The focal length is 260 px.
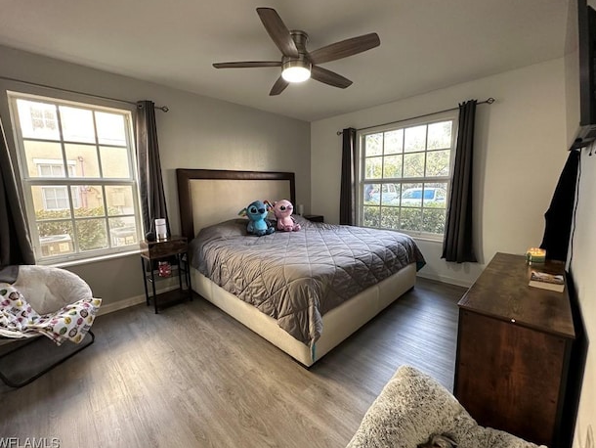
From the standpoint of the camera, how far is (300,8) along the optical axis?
5.58 ft

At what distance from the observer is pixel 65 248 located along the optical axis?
2.55m

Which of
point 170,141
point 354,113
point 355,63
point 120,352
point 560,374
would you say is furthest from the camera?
point 354,113

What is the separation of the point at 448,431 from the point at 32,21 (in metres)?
3.41

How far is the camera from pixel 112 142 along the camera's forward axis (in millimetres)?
2778

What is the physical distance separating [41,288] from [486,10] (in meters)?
3.94

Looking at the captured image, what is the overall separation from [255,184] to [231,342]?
7.68 ft

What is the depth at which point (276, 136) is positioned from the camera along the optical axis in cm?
421

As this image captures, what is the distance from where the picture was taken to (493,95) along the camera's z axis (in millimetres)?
2864

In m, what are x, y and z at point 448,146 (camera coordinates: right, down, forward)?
(1.92, -0.99, 3.29)

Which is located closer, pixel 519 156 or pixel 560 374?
pixel 560 374

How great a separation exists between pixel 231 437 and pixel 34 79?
125 inches

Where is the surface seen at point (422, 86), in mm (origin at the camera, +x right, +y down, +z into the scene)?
(1499, -1657, 3107)

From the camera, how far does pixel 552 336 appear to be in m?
1.09

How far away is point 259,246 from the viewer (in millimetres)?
2656

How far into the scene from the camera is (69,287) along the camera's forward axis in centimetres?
214

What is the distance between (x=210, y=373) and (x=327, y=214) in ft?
11.0

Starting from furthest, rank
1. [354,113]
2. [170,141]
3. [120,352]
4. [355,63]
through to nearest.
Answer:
[354,113] > [170,141] > [355,63] > [120,352]

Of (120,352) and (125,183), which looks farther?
(125,183)

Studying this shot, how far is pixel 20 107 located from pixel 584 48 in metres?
3.72

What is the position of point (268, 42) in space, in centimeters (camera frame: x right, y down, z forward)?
(-25, -148, 210)

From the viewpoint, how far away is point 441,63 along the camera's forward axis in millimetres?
2519

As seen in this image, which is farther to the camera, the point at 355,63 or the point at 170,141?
the point at 170,141
